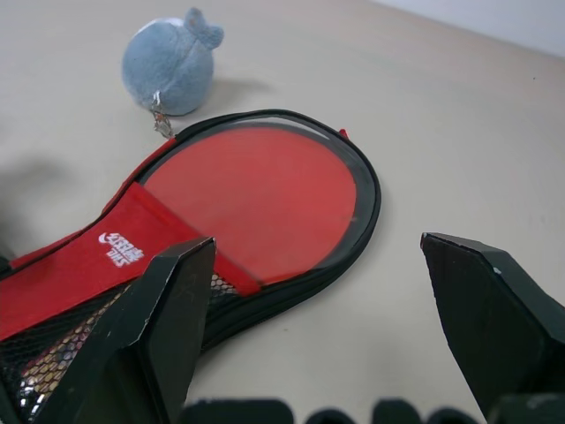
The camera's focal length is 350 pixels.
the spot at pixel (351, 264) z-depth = 21.0 centimetres
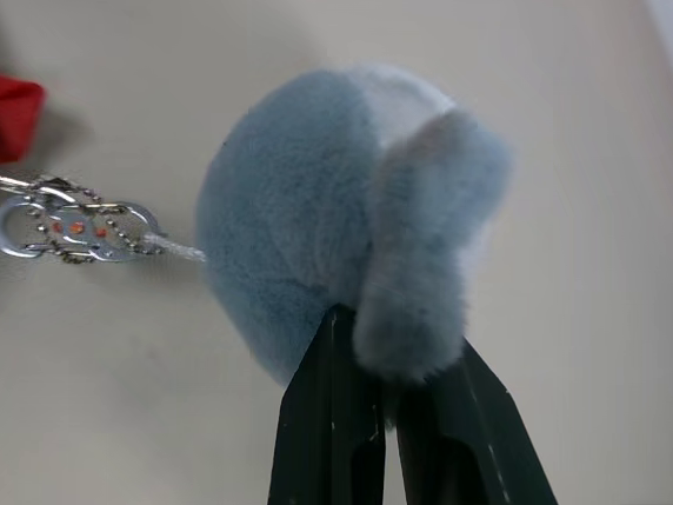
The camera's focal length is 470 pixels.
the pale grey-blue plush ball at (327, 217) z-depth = 8.5 centimetres
